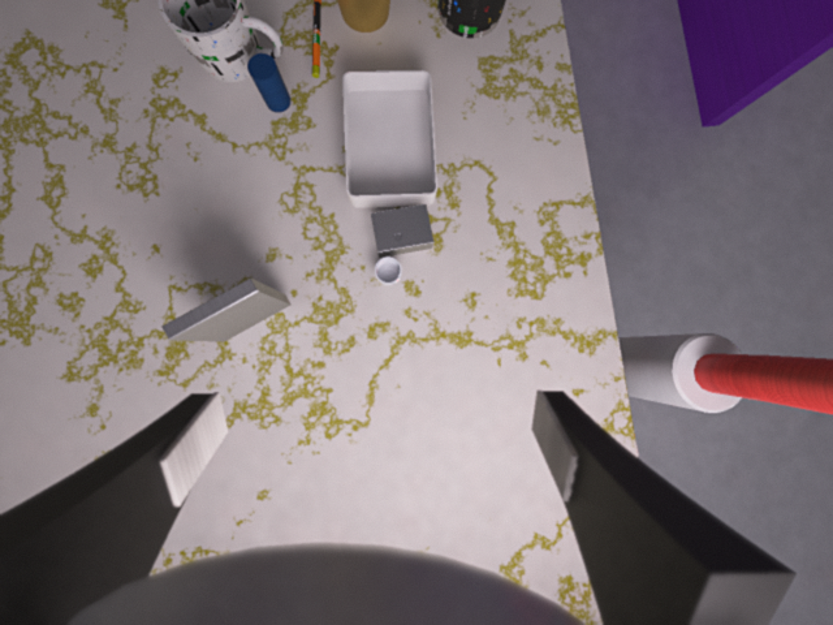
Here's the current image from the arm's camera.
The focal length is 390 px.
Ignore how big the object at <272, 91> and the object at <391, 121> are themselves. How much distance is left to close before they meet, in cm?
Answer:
7
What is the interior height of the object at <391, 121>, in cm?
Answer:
3
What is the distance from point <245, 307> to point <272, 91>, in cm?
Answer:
25
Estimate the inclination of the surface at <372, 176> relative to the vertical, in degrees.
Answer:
90
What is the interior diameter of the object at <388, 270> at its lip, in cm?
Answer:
3
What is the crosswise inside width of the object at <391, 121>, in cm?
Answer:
10
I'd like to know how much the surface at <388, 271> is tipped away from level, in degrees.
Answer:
1
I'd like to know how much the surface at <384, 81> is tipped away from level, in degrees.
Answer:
90
